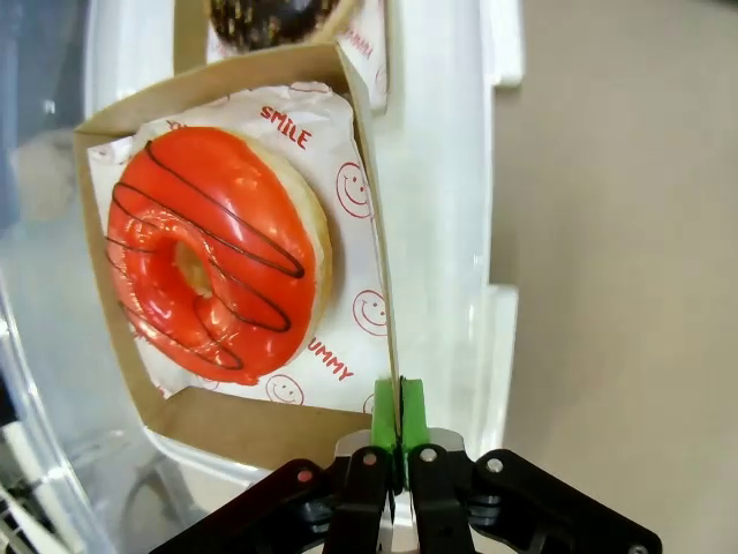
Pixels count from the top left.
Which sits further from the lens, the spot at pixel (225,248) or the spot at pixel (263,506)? The spot at pixel (225,248) is the more distant one.
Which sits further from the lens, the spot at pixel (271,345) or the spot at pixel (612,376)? The spot at pixel (612,376) is the more distant one.
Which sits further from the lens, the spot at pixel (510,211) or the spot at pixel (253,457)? The spot at pixel (510,211) is the more distant one.
